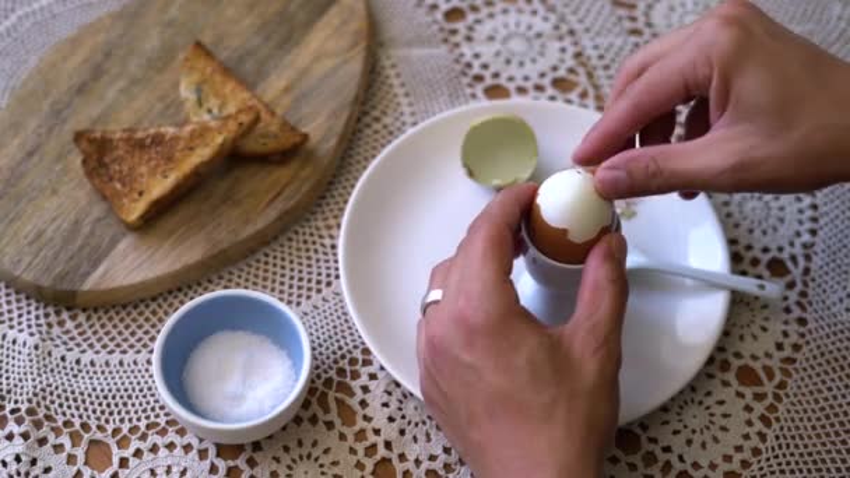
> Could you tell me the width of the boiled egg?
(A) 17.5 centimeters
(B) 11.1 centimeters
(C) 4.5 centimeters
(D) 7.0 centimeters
C
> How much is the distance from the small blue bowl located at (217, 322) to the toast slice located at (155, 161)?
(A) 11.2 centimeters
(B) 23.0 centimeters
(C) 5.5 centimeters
A
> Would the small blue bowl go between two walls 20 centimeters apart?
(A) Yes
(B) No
A
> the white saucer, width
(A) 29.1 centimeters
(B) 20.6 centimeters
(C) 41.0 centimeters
B
